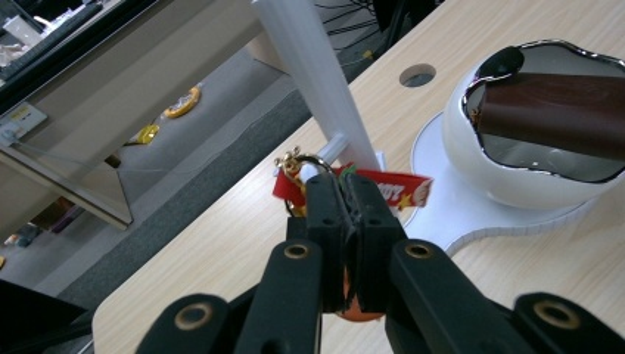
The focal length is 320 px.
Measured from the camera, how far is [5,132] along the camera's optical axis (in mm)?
1122

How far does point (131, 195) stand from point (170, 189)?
292 mm

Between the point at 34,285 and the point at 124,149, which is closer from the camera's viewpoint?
the point at 34,285

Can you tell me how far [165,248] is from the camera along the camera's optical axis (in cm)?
41.8

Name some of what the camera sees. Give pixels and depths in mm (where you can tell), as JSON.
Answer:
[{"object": "red tag", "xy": [383, 189]}, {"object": "gold ring", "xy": [295, 158]}, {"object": "small peg", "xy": [335, 145], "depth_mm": 145}, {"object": "post", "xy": [310, 67], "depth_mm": 121}]

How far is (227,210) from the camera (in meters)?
0.410

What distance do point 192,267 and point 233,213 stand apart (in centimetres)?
8.0

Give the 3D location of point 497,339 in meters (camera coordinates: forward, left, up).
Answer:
(0.048, -0.028, -0.024)

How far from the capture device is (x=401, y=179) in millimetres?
162

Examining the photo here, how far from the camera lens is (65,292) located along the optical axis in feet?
5.053

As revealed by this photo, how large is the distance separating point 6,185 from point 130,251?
54.1 centimetres

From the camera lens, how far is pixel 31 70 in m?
0.874

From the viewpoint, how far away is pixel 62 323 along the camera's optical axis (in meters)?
1.199

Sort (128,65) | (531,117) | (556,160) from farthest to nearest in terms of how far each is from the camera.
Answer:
1. (128,65)
2. (556,160)
3. (531,117)

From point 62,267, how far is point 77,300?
0.310m

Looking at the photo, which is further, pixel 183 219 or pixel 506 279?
pixel 183 219

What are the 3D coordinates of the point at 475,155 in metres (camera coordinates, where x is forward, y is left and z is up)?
(0.228, -0.117, 0.016)

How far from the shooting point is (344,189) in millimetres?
108
